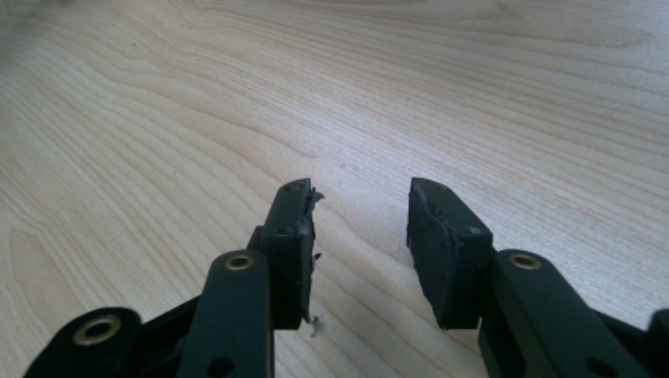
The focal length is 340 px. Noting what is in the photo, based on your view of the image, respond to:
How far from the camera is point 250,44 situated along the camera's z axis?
0.619ft

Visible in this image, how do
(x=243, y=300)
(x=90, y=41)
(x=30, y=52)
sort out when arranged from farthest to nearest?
1. (x=30, y=52)
2. (x=90, y=41)
3. (x=243, y=300)

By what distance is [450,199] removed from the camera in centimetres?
8.6

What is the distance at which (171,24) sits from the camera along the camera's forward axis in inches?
8.78

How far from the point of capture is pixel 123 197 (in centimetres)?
18.0

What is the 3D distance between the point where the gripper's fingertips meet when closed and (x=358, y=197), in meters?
0.023

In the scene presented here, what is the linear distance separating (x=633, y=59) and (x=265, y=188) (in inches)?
5.71

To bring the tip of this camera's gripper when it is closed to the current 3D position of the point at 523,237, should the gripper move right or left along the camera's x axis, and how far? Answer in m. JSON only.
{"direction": "right", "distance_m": 0.053}

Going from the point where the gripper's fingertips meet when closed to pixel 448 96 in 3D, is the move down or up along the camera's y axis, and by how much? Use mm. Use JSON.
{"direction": "up", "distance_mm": 45}

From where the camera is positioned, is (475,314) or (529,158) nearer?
(475,314)

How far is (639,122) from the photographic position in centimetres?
11.1

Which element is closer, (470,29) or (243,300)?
(243,300)

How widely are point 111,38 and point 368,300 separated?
256mm

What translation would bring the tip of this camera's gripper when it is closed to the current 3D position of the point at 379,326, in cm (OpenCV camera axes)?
(0.7, 3.8, 0.3)

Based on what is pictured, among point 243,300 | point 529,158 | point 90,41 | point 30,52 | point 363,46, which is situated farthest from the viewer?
point 30,52

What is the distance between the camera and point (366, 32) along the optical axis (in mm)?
163

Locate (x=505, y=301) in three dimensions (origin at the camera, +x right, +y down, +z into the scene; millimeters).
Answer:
(32, 21, 63)

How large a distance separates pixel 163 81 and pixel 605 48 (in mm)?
216

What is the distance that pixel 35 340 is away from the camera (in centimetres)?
16.7

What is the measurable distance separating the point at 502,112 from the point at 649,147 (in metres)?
0.044

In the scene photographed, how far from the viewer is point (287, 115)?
16.2 cm

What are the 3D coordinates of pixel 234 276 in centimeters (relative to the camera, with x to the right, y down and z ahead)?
(-1.9, 1.7, 6.7)

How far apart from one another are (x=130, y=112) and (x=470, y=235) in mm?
209

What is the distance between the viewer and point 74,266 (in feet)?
0.575

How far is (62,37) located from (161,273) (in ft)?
0.786

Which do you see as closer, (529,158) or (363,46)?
(529,158)

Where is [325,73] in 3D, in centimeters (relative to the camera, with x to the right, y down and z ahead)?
(-0.3, -5.6, 16.3)
